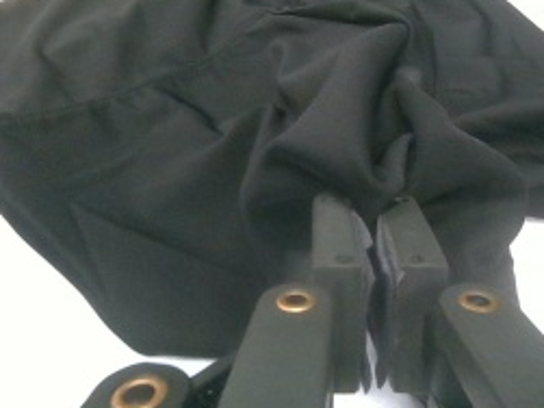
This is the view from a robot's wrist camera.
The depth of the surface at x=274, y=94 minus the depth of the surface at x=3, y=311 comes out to 5.4cm.
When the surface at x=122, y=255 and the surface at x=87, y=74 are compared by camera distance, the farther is the surface at x=87, y=74.
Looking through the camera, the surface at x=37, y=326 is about 16.2cm away.
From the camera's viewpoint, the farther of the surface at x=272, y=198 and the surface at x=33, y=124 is the surface at x=33, y=124.
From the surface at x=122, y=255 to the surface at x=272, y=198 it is 6.7cm.
